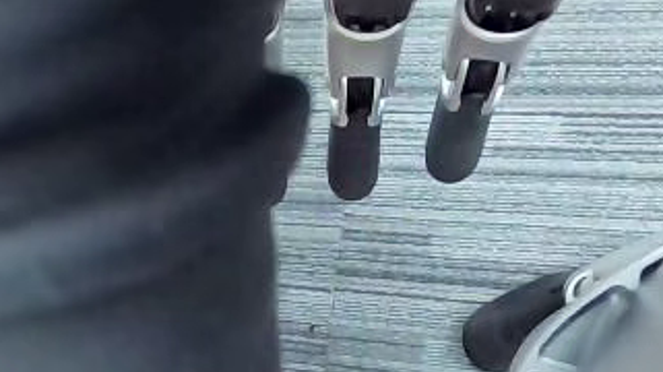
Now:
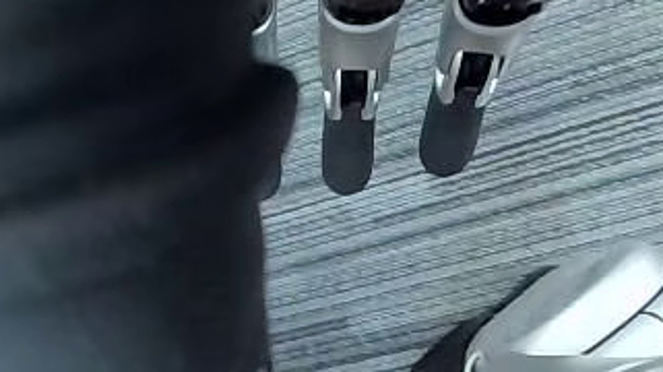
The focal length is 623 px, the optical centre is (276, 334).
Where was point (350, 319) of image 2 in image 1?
[437, 236]
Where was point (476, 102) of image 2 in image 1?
on the gripper
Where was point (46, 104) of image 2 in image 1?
on the gripper
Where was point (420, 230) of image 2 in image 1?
[541, 169]
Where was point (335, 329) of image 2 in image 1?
[419, 242]
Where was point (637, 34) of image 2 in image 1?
out of view
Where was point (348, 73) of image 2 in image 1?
on the gripper
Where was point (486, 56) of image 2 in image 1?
on the gripper
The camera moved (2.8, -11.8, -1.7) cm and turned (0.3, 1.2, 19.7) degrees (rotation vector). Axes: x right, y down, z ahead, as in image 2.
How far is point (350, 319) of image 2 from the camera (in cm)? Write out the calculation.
Match in image 1: (437, 236)
Lens distortion: small
With the camera's turn undone = (437, 236) rotated by (-0.3, -1.2, -19.7) degrees = (382, 194)
Parallax in y = 194 - 319 = -125 px
Pixels from centre = 194 - 334 = -140 px
Depth = (focal length * move down - pixels from centre * move ahead) / parallax = (623 * (-11.8) - (-140) * (-1.7)) / (-125) = (-7351.4 - 238) / (-125) = -7589.4 / (-125) = 60.7 cm
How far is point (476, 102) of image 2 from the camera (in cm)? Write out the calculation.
Match in image 1: it moves with the camera, so can't triangulate
Depth by eye ≈ 17.5 cm
